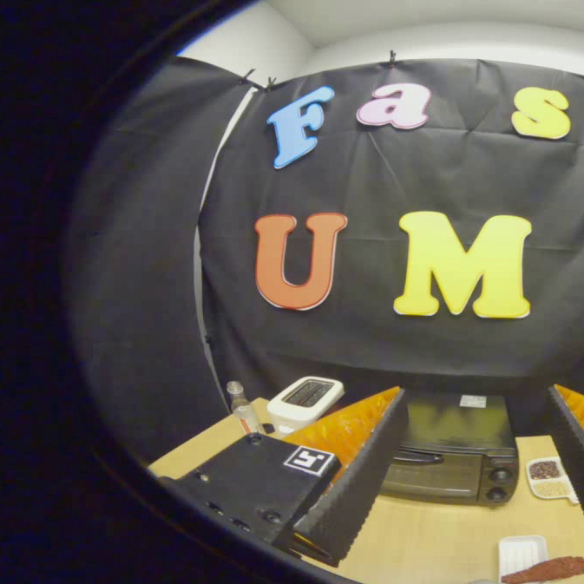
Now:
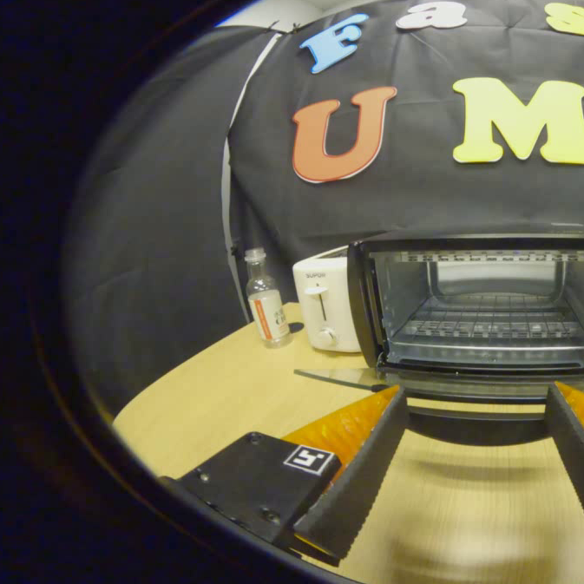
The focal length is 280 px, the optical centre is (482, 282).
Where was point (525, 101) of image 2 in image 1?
[466, 246]
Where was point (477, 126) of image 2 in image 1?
[417, 274]
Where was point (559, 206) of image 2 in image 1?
[484, 357]
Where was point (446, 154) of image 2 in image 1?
[388, 303]
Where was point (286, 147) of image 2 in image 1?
[250, 259]
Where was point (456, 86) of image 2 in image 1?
[402, 222]
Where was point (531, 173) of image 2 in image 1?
[464, 325]
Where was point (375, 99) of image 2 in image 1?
[327, 228]
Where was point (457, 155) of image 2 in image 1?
[397, 307]
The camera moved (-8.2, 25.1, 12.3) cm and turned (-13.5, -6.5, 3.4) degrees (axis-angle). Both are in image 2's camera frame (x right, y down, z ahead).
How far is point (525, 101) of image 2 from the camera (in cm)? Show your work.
Same point in image 1: (466, 246)
Lens distortion: too large to triangulate
Depth ≈ 55.8 cm
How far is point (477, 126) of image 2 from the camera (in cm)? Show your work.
Same point in image 1: (417, 274)
Lens distortion: too large to triangulate
Depth ≈ 57.7 cm
